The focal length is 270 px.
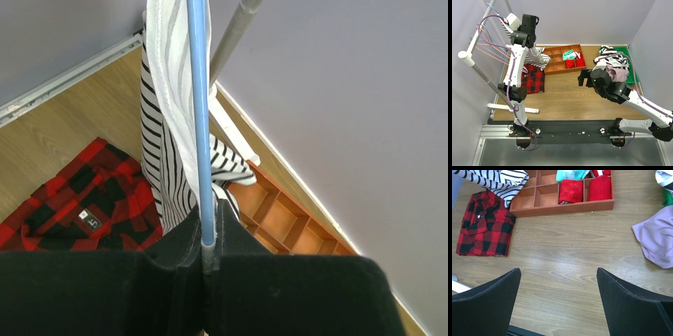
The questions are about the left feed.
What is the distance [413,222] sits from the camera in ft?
1.586

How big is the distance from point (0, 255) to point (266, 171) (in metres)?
0.569

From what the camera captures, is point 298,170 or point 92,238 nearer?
point 92,238

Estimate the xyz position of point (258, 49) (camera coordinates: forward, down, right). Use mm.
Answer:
(463, -207, 56)

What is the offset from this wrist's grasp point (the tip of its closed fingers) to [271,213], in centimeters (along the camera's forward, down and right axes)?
(41.5, 6.9, 10.0)

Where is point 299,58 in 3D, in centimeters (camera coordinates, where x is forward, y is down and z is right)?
(42.0, -17.4, 11.4)

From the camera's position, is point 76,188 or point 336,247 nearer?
point 76,188

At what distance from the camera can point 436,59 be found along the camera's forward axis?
0.302 m

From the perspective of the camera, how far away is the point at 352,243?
64.3 centimetres

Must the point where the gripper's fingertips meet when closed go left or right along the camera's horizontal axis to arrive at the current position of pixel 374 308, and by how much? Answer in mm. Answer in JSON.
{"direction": "right", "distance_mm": 22}

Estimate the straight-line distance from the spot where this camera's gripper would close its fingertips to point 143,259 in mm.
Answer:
111

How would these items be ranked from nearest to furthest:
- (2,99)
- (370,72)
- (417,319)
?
1. (370,72)
2. (2,99)
3. (417,319)

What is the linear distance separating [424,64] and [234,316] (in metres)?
0.390

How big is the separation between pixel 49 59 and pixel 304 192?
55.1 centimetres

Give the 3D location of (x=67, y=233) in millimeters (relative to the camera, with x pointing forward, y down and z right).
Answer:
(407, 93, -238)

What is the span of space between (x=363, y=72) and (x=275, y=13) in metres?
0.152

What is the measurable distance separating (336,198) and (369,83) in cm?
28.3

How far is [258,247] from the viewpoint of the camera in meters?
0.083

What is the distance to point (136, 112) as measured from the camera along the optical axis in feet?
1.664

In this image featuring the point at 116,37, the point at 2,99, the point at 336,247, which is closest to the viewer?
the point at 2,99

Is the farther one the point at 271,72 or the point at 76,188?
the point at 271,72

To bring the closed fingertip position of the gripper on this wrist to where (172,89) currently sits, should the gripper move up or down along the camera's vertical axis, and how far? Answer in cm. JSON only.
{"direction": "up", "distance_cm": 5.5}

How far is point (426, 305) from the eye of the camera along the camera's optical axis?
2.012 ft

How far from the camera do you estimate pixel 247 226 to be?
533 mm

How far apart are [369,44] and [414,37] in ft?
0.159

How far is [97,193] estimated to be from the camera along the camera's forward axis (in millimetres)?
436

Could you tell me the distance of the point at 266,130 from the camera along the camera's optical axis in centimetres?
59.4
